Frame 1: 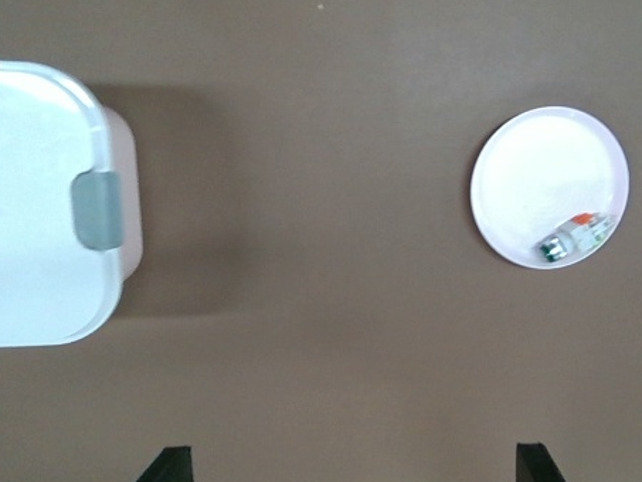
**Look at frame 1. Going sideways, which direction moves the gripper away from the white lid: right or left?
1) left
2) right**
2) right

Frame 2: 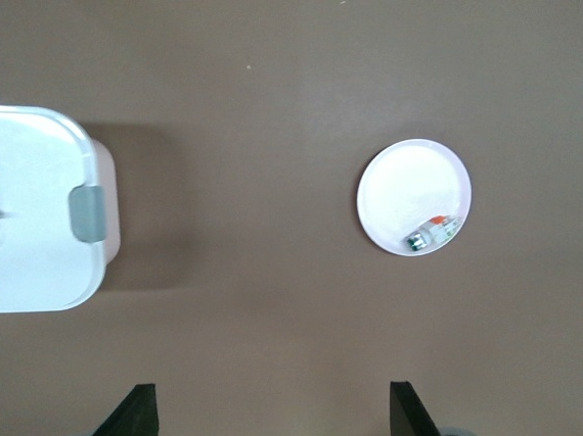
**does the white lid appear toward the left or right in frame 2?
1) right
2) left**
2) left

